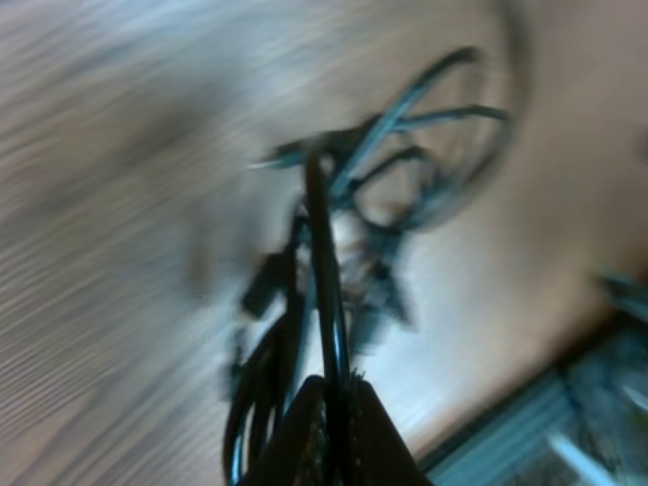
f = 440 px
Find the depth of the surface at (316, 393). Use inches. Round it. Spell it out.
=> Three inches.
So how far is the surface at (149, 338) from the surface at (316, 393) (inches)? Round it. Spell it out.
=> Seven inches.
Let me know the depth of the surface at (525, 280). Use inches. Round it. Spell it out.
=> Twelve inches.
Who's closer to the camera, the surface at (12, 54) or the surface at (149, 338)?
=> The surface at (12, 54).
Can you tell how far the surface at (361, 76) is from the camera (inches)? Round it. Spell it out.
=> Nine inches.
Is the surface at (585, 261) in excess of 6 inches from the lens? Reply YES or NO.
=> YES.
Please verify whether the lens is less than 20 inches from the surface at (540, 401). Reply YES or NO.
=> YES.
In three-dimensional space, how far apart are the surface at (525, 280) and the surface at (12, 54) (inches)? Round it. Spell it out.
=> Twelve inches.
